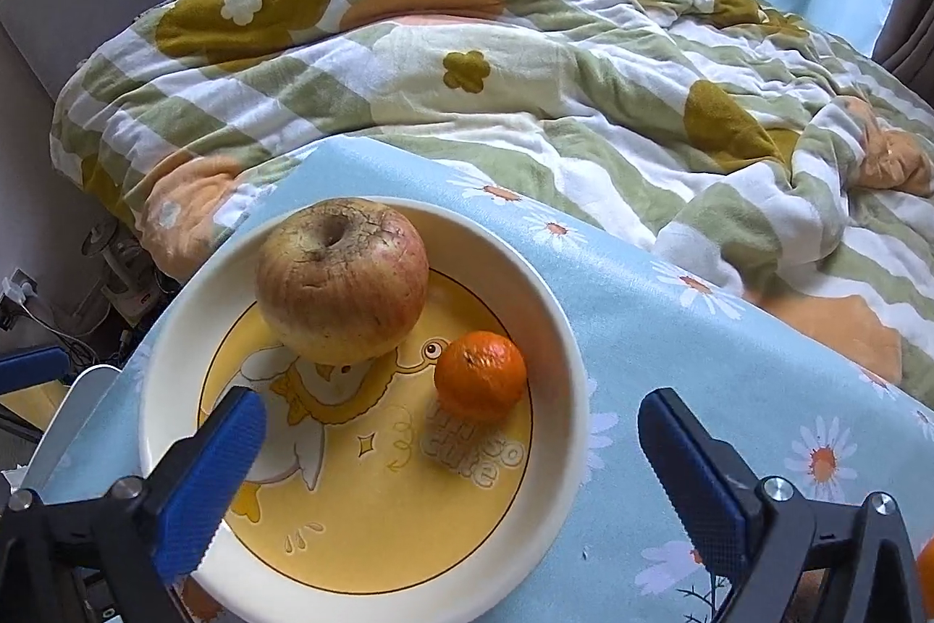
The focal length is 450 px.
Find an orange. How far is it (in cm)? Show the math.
Location: (481, 375)
Endpoints: (434, 377), (526, 377)
Size in pixels = 526 - 434 = 92 px
Actual size ≈ 3.6 cm
Distance = focal length · actual size / size in pixels = 450 · 3.6 / 92 = 17.6 cm
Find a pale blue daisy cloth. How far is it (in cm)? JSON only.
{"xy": [618, 601], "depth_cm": 13.9}
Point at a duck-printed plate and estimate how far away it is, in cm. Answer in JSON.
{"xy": [381, 519], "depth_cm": 16.4}
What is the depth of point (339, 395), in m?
0.195
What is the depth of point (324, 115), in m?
0.582
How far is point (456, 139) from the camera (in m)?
0.532
